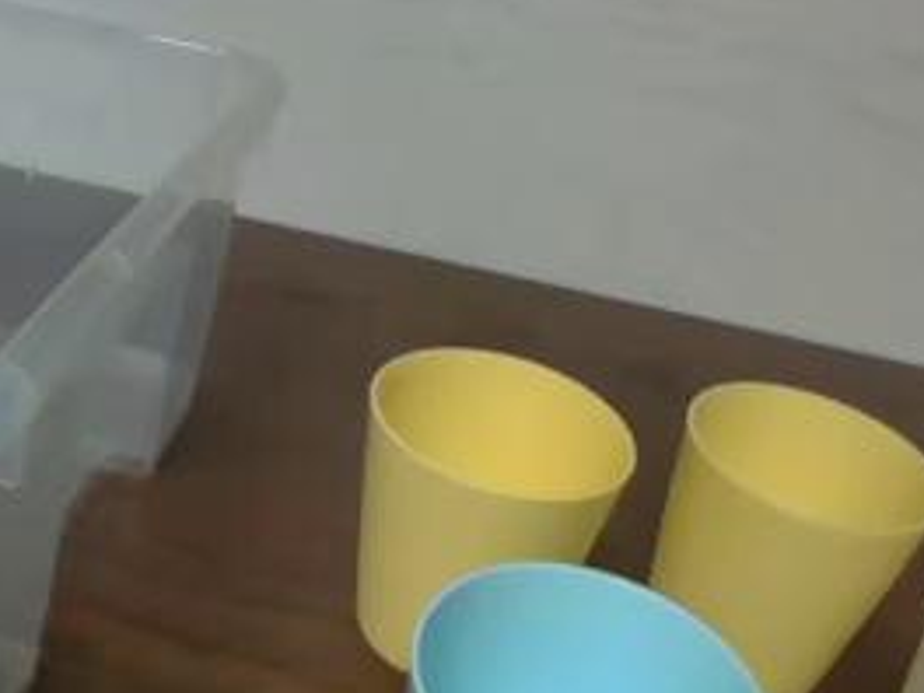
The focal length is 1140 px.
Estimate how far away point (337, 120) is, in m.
0.589
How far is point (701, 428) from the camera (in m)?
0.352
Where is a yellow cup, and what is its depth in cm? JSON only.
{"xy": [505, 453], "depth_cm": 35.6}
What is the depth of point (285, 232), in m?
0.620
